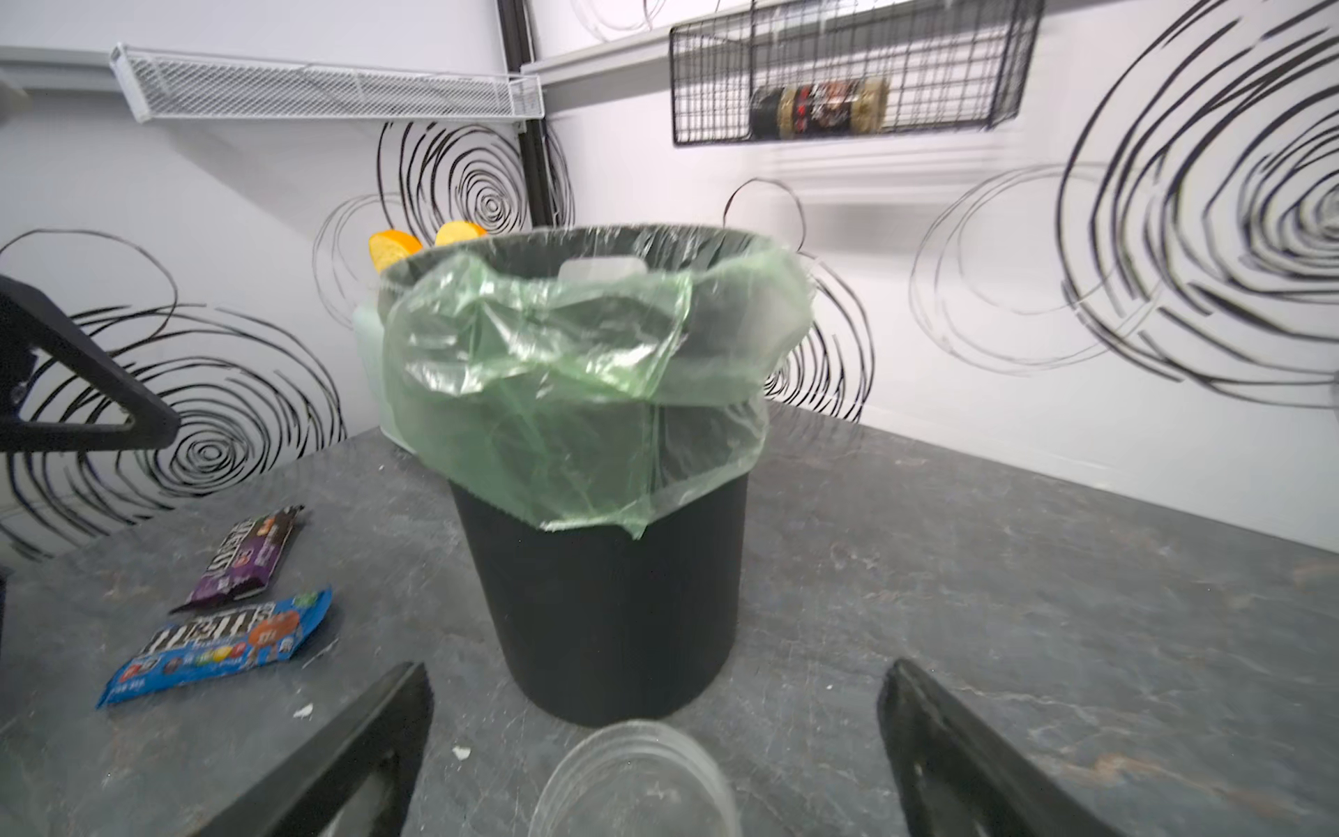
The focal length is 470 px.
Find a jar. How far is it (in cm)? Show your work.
Position in the image: (636, 768)
Opposite edges: (549, 778), (727, 778)
Apparent size = 727 − 549 = 178 px
Real size ≈ 10.0 cm
Distance from the camera = focal length × real size ÷ apparent size = 470 × 10.0 ÷ 178 = 26.4 cm
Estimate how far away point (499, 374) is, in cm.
17.0
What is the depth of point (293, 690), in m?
0.317
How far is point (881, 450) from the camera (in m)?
0.531
